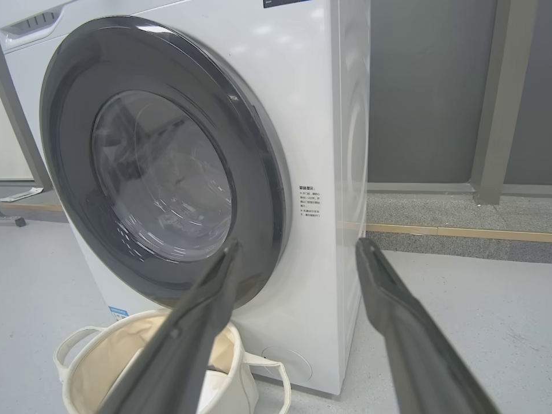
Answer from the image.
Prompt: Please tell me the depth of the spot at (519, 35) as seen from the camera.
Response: ~84.5cm

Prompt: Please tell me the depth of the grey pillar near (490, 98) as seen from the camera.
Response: ~97.5cm

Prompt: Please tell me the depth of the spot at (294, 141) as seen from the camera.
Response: ~38.0cm

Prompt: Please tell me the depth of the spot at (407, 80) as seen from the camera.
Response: ~108.4cm

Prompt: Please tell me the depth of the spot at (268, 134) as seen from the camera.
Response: ~36.7cm

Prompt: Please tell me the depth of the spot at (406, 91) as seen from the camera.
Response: ~110.0cm

